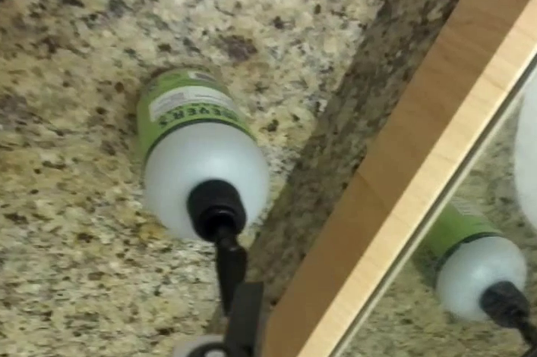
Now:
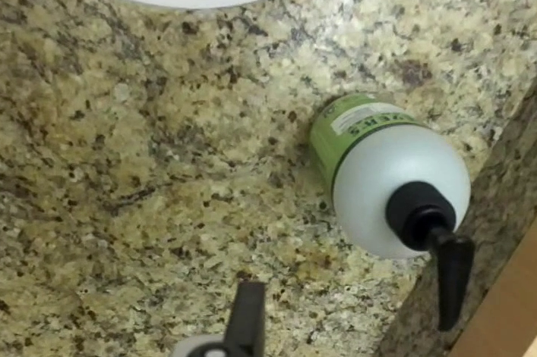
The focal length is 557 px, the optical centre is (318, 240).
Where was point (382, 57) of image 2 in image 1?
[206, 32]
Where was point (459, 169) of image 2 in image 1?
[257, 169]
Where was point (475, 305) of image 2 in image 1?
[295, 268]
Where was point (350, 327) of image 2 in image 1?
[196, 280]
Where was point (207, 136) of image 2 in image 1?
[30, 105]
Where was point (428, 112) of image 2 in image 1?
[256, 85]
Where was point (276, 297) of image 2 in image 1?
[120, 256]
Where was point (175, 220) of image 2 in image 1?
[6, 187]
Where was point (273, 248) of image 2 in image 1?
[113, 212]
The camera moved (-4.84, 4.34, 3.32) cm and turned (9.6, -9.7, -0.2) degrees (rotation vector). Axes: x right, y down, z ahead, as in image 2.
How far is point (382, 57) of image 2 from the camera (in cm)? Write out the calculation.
Match in image 1: (206, 32)
Lens distortion: small
With the camera's turn undone = (206, 32) rotated by (-9.6, 9.7, 0.2) degrees = (305, 136)
Disparity in y = 136 − 57 = 79 px
Pixels from centre = 136 − 240 = -104 px
Depth = (focal length × move down − pixels from centre × move ahead) ÷ disparity = (557 × 4.34 − (-104) × 3.32) ÷ 79 = (2417.38 − (-345.28)) ÷ 79 = 2762.66 ÷ 79 = 35.0 cm
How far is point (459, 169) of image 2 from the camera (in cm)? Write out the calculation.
Match in image 1: (257, 169)
Lens distortion: small
With the camera's turn undone = (257, 169) rotated by (-9.6, 9.7, 0.2) degrees = (352, 263)
Disparity in x = 352 − 459 = -107 px
Pixels from centre = 352 − 318 = 34 px
Depth = (focal length × move right − pixels from centre × move ahead) ÷ disparity = (557 × (-4.84) − 34 × 3.32) ÷ (-107) = (-2695.88 − 112.88) ÷ (-107) = -2808.76 ÷ (-107) = 26.3 cm
